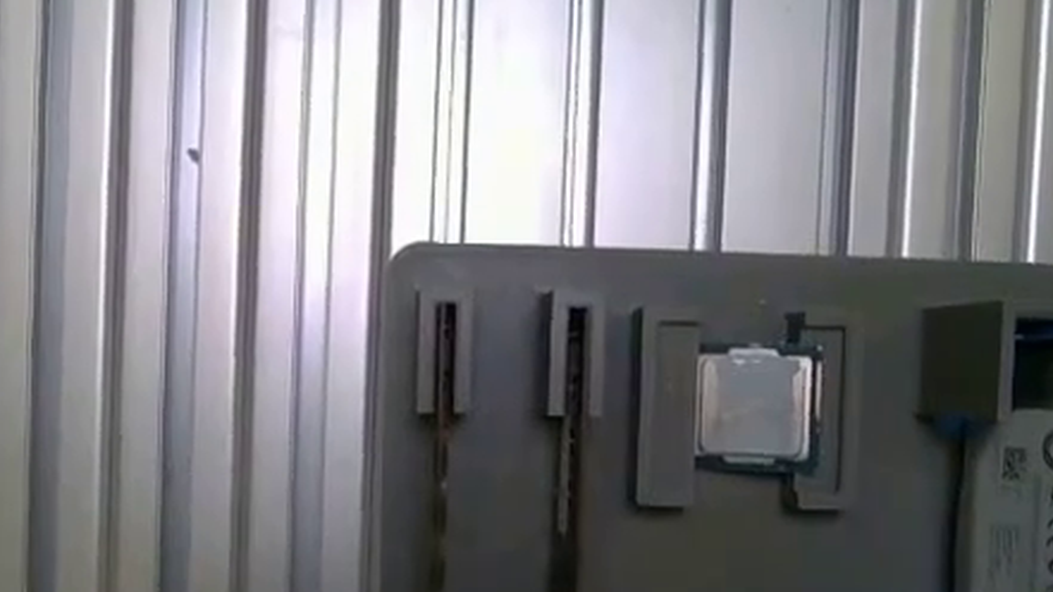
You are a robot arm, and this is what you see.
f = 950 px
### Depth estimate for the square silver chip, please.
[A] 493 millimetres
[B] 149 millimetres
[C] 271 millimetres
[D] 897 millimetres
C

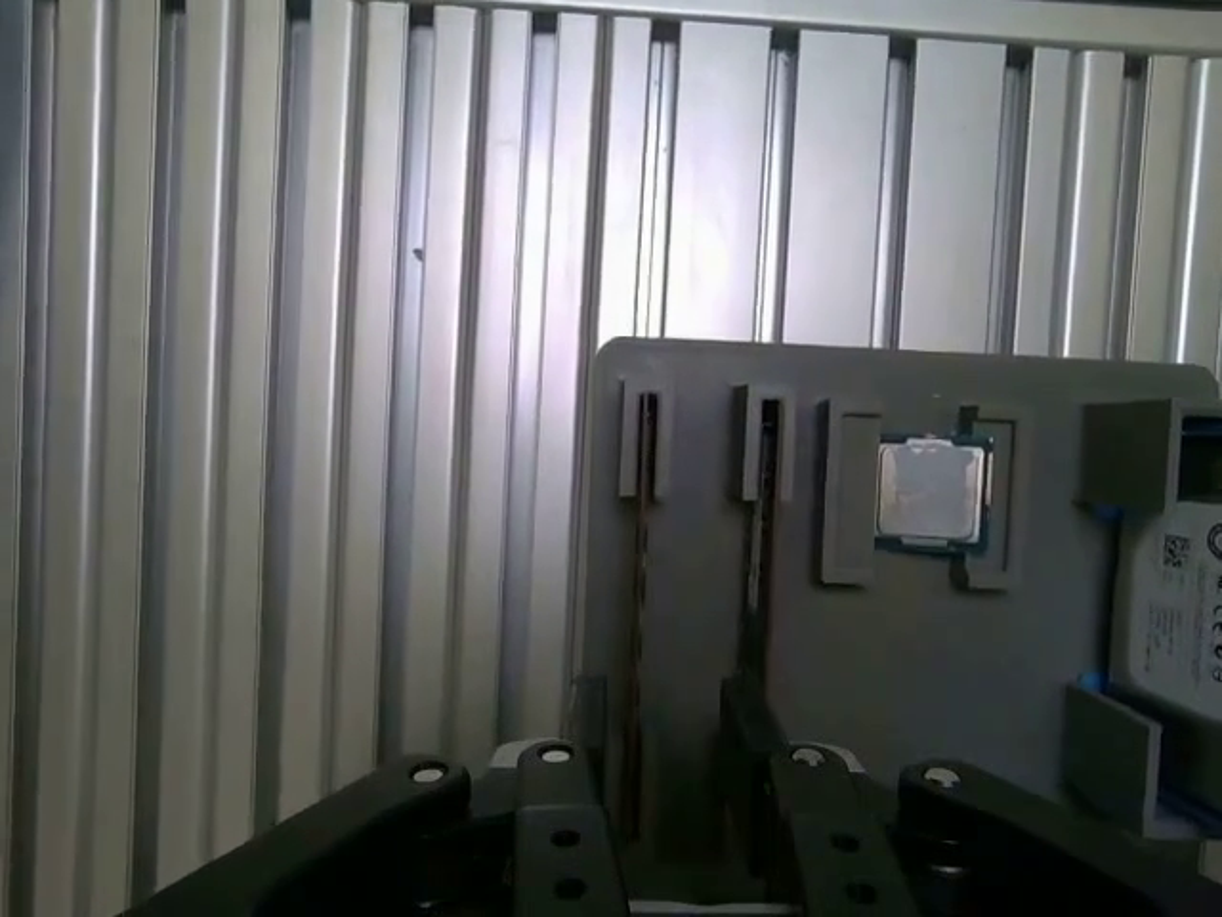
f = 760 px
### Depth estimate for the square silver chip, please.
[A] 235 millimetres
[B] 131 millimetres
A

